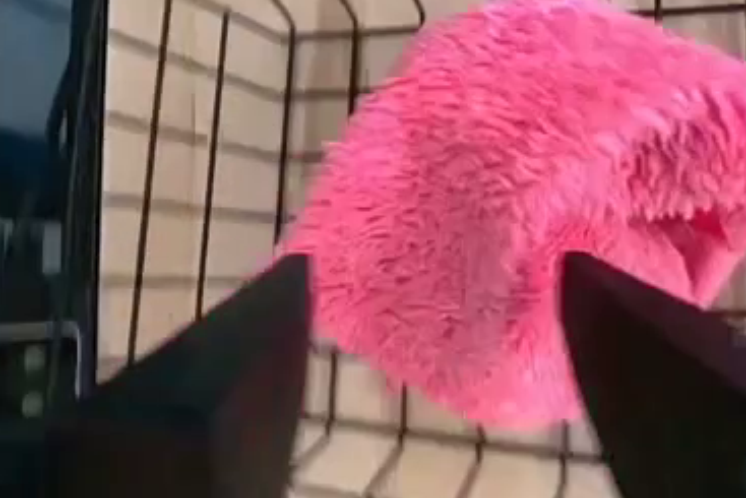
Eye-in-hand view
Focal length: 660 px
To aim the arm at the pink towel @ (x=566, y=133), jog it 21 millimeters right and 21 millimeters up.
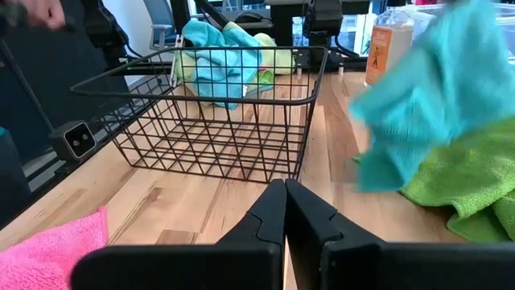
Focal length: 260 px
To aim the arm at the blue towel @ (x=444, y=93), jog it 163 millimeters right and 15 millimeters up.
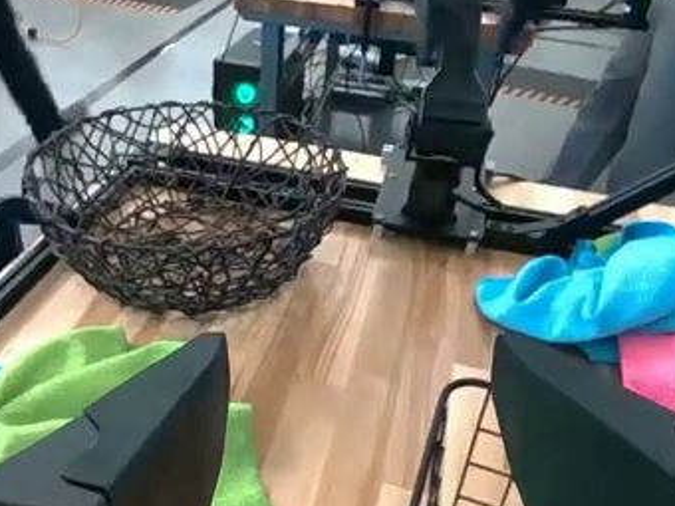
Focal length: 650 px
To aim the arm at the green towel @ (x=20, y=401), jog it 202 millimeters left and 180 millimeters down.
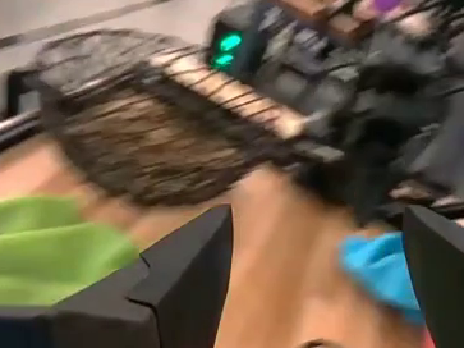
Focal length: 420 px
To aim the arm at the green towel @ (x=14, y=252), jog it 238 millimeters left and 140 millimeters down.
